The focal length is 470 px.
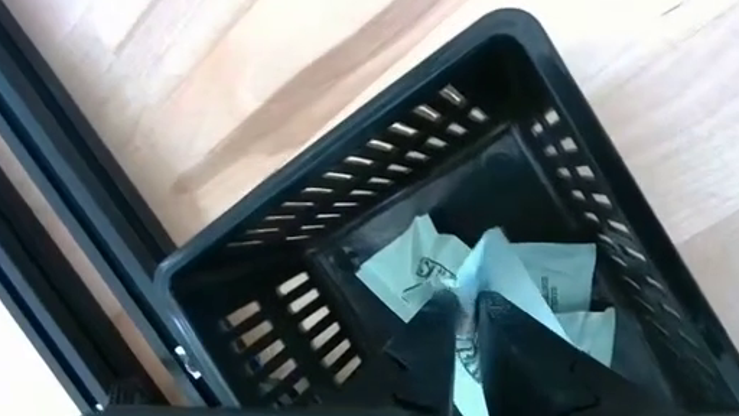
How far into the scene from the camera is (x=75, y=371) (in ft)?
0.679

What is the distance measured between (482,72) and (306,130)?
0.265 feet

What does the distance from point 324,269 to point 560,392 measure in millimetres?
117

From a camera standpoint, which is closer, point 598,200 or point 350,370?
point 598,200

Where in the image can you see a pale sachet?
[475,384]

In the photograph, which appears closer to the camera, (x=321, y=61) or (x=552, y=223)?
(x=552, y=223)

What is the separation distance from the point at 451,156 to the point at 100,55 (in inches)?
5.76

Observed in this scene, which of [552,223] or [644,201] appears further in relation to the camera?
[552,223]

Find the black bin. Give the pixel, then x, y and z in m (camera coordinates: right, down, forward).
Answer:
(318, 195), at (-0.013, -0.003, 0.126)

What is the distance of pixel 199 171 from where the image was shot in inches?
7.32

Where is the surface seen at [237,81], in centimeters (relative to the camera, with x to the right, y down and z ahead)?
(-4.7, -4.5, 17.4)

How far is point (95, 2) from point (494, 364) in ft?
0.651

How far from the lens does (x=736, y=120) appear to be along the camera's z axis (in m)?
0.121

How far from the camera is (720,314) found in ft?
0.421

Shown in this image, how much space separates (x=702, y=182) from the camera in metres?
0.126

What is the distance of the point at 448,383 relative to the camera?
0.063 meters

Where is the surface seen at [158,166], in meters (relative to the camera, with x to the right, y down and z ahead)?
(-0.083, -0.016, 0.193)

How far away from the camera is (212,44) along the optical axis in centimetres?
17.5

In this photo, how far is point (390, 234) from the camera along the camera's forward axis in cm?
15.8
